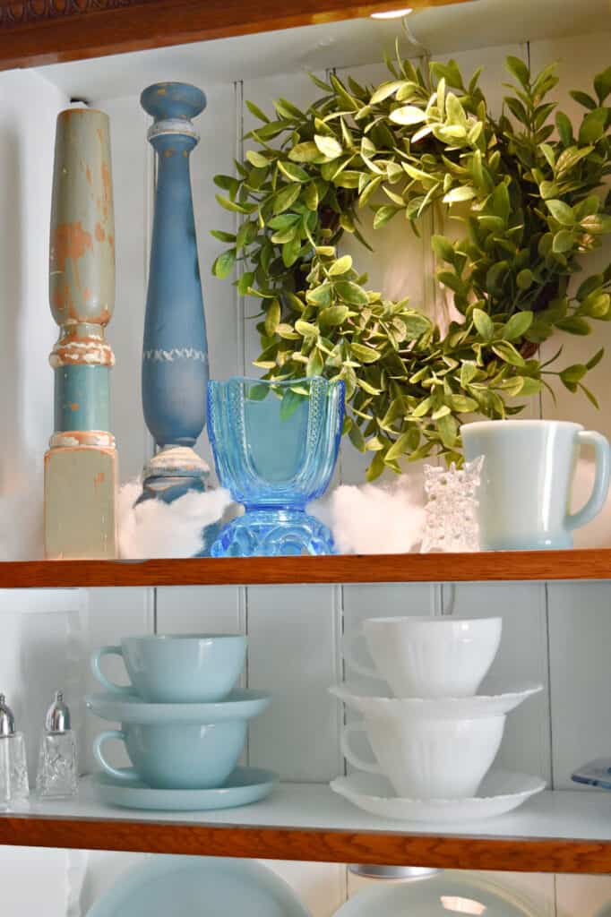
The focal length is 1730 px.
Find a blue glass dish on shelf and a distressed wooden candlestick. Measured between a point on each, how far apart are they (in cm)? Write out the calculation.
Blue glass dish on shelf: at (274, 460), depth ≈ 125.9 cm
Distressed wooden candlestick: at (81, 343), depth ≈ 132.5 cm
Offset in the image plane ≈ 17.4 cm
Depth offset = 132.5 − 125.9 = 6.6 cm
Straight-line distance = √(offset in the image plane² + depth offset²) = √(17.4² + 6.6²) = 18.6 cm
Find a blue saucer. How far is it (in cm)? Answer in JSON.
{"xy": [187, 799], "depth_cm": 124.2}
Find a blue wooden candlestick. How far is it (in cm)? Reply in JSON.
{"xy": [174, 303], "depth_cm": 135.1}
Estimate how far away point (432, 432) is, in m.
1.347
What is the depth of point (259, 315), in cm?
141.2
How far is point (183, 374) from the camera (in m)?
1.335
